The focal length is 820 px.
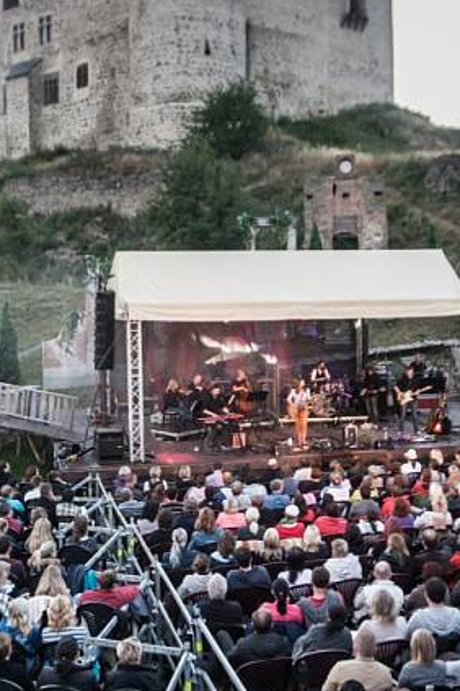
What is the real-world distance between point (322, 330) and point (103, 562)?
12.3m

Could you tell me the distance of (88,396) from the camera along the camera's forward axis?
21.0 m

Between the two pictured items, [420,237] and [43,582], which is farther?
[420,237]

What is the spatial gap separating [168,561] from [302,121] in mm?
39924

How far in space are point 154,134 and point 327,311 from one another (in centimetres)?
2649

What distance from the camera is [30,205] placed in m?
38.3

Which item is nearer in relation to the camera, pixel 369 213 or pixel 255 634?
pixel 255 634

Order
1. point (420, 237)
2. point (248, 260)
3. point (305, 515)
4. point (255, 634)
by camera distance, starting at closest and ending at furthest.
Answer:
point (255, 634), point (305, 515), point (248, 260), point (420, 237)

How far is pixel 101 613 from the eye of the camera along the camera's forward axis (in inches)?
266

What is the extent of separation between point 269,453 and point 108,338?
3.70m

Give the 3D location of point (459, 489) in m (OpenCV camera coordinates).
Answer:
(2.92, 1.80, 10.97)

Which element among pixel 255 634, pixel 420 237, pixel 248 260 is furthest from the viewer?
pixel 420 237

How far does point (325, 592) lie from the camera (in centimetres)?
673

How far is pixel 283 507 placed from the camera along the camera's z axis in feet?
34.0

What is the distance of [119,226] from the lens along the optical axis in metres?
35.7

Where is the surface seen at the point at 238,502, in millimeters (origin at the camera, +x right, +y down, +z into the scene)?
(93, 1826, 9979)

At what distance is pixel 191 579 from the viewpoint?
7303 millimetres

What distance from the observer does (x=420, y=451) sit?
50.5ft

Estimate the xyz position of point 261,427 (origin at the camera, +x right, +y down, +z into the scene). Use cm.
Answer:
(63, 161, 1694)

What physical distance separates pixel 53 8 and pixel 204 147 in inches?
788

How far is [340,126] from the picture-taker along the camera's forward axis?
45945mm

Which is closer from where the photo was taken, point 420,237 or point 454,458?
point 454,458

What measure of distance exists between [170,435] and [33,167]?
27.9m
